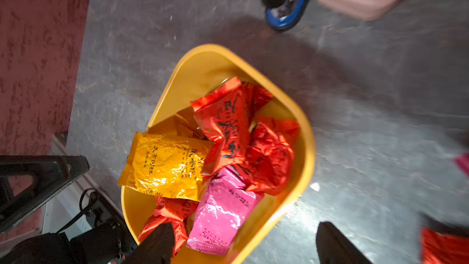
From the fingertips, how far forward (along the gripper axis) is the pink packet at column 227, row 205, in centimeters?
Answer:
about 8.5 centimeters
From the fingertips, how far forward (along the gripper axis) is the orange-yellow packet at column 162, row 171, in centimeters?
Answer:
about 9.2 centimeters
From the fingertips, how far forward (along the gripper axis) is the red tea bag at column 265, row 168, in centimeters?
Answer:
about 8.5 centimeters
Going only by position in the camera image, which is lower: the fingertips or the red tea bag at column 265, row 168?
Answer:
the fingertips
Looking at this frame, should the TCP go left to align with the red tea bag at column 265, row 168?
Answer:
no
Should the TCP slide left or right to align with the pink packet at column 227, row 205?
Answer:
left
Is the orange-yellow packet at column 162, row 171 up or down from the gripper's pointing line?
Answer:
down
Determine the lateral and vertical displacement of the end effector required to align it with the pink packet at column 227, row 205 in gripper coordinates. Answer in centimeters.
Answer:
left 1.7 centimeters; down 7.2 centimeters
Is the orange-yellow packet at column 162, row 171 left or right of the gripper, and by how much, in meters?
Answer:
left 0.082 meters
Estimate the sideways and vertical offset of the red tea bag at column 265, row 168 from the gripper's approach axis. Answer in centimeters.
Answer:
right 2.1 centimeters; down 2.7 centimeters
